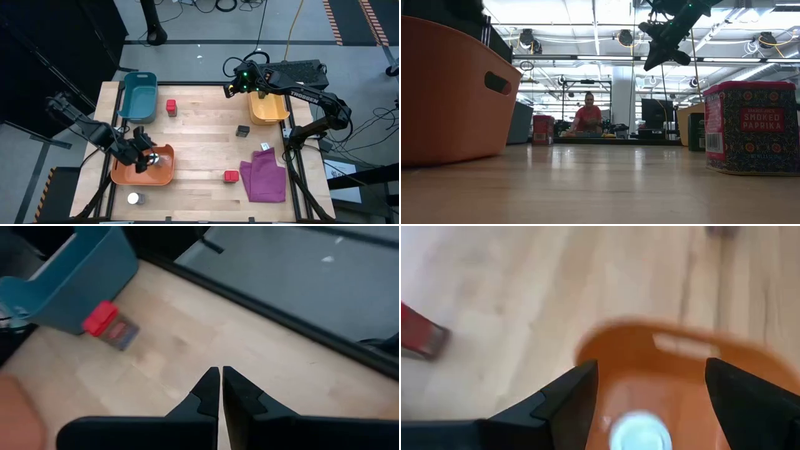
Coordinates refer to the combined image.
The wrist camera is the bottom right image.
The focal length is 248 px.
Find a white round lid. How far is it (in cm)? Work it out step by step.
Location: (640, 439)
Endpoints: (610, 436), (670, 436)
Size in pixels = 670 - 610 = 60 px
Physical size ~ 4.6 cm
Depth = focal length * physical size / size in pixels = 248 * 4.6 / 60 = 19.0 cm
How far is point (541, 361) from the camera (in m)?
0.314
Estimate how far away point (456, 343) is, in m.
0.316
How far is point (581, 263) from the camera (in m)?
0.372
